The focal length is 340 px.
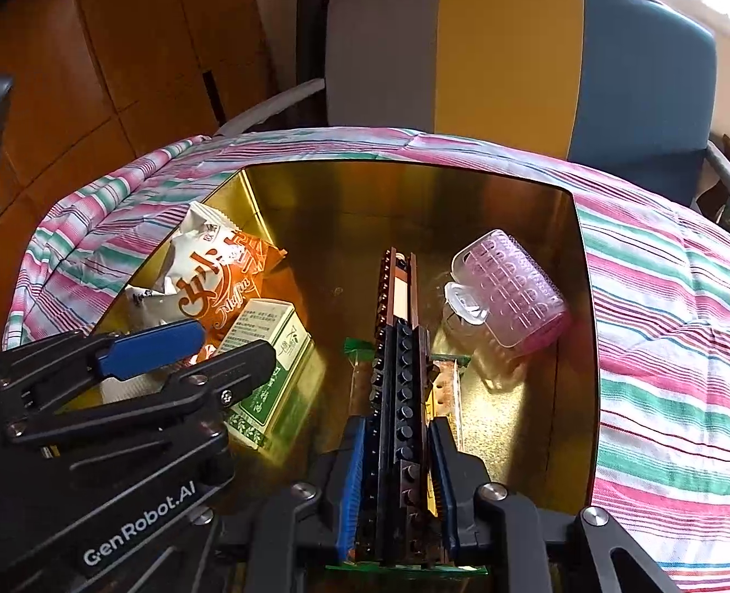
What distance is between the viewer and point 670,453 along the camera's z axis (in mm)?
115

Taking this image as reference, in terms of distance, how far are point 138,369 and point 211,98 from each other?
1.383m

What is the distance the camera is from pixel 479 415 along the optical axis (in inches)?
6.17

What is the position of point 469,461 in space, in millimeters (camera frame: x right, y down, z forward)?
(29, 47, 85)

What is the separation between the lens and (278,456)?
155 mm

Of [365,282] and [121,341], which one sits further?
[365,282]

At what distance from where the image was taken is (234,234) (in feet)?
0.619

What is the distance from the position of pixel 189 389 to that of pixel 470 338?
0.477ft

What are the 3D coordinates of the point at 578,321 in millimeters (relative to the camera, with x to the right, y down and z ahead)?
(102, 10, 140)

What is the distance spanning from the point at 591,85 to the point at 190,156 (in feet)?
2.973

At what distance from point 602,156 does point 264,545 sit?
954 mm

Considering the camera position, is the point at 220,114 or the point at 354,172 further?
the point at 220,114

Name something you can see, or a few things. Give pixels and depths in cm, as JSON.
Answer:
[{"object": "white-and-green box", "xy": [284, 374], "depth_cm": 17.2}, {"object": "pink hair roller", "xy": [511, 291], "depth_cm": 16.2}, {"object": "orange-and-white snack packet", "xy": [219, 276], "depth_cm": 17.1}, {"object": "gold tin", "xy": [395, 192], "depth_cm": 25.5}, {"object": "green-ended cracker packet", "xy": [445, 391], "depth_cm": 14.2}, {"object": "long brown-and-black brick bar", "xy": [401, 391], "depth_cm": 11.5}]

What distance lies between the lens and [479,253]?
181 mm

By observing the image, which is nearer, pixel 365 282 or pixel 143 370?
pixel 143 370

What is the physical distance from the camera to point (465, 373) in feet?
0.573

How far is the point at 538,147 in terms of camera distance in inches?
29.37

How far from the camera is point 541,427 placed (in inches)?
5.67
